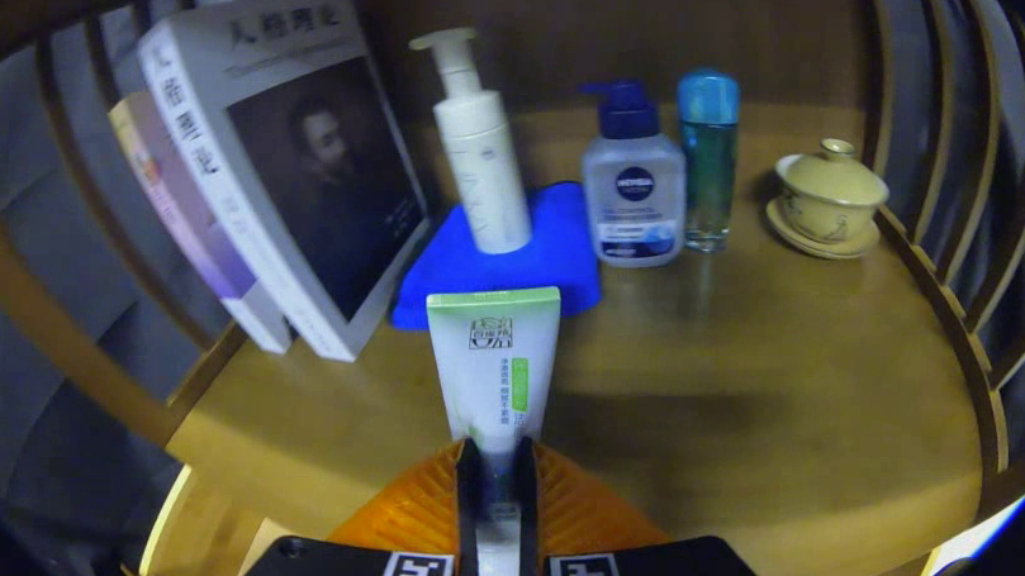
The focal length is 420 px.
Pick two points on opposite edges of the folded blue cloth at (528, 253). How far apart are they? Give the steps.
True size ~ 12.8 cm
Opposite edges: (413, 264), (592, 247)
Size in the image = sqrt((592 - 413)**2 + (264 - 247)**2) = 180 px
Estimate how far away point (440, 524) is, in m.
0.086
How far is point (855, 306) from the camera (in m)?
0.196
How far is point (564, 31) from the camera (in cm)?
26.0
